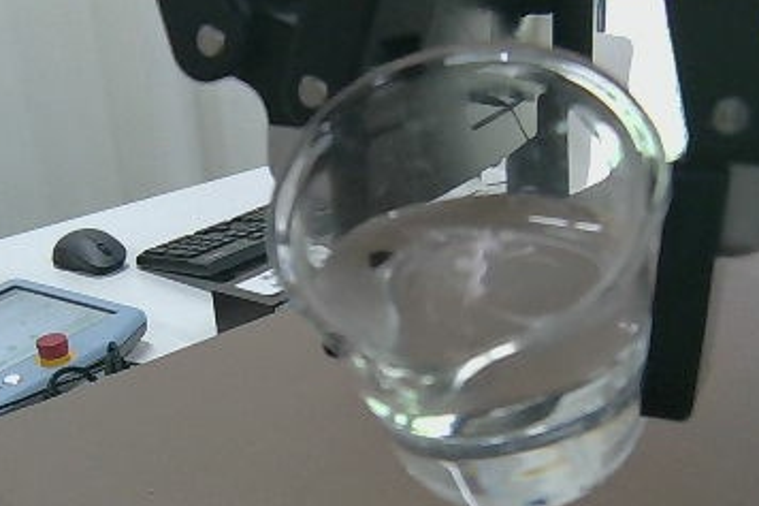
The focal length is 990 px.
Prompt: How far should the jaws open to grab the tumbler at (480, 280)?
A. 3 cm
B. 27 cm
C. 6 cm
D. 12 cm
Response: C. 6 cm

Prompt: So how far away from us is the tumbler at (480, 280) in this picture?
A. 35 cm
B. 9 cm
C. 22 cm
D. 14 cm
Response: D. 14 cm

